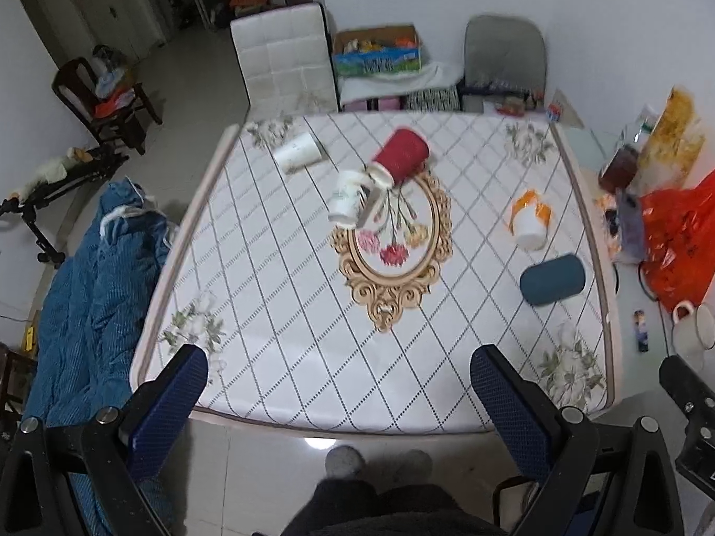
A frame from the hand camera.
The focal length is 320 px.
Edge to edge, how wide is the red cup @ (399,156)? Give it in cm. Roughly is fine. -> Approximately 8 centimeters
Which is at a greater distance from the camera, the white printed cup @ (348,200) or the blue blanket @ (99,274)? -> The blue blanket
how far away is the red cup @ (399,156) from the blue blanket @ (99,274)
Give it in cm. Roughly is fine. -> Approximately 107 centimeters
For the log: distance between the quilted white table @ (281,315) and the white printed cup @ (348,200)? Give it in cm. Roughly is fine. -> Approximately 25 centimeters
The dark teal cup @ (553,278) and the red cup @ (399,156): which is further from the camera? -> The red cup
